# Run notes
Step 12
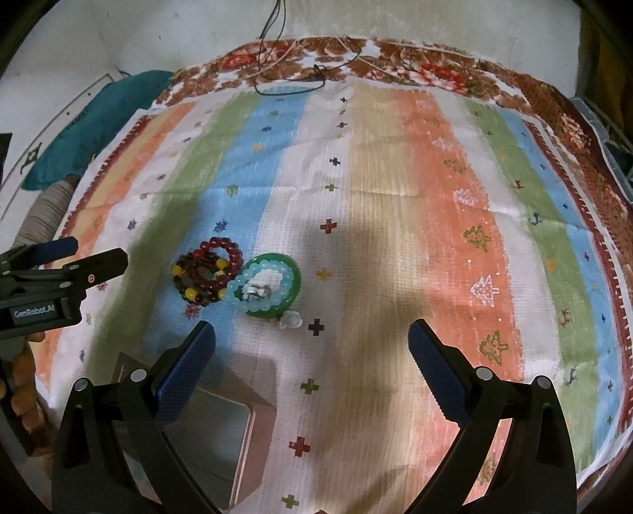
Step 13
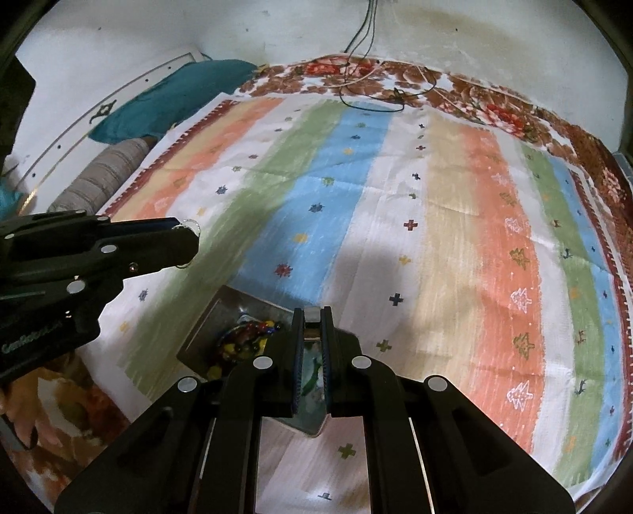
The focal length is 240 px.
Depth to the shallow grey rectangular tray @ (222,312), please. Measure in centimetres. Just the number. 23.4
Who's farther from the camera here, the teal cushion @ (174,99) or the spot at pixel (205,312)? teal cushion @ (174,99)
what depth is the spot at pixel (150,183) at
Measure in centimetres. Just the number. 47.3
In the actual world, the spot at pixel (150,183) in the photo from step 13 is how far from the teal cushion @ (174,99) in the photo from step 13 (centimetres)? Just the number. 39.6
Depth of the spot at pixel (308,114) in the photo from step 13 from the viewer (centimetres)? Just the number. 55.5
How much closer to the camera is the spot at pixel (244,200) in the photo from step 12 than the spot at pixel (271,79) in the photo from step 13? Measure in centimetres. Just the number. 43.3
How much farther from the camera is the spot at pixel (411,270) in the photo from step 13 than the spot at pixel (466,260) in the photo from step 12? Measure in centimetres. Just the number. 3.9
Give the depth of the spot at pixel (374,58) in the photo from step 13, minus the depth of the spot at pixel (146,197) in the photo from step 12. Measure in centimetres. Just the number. 33.3
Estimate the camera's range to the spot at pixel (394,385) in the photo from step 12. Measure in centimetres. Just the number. 18.6
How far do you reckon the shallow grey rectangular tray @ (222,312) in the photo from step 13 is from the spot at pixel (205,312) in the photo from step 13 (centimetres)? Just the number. 2.4
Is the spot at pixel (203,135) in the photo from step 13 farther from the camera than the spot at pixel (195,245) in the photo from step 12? Yes
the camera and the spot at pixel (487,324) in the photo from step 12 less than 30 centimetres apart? Yes
